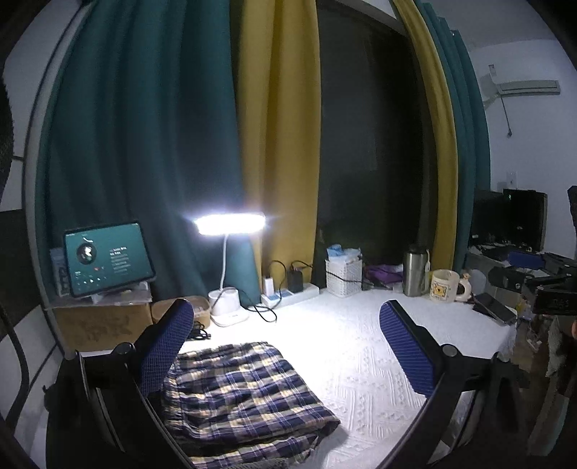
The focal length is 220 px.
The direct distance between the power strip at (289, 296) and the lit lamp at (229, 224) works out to 13.1 in.
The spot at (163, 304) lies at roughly 20.9 in from the camera.
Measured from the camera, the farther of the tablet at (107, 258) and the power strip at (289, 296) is the power strip.
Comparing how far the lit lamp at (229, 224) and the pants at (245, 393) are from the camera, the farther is the lit lamp.
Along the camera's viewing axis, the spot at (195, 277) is 23.4 in out.
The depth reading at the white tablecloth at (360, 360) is 15.6 in.
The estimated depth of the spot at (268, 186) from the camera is 25.2 in.
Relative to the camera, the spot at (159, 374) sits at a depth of 2.6 in.
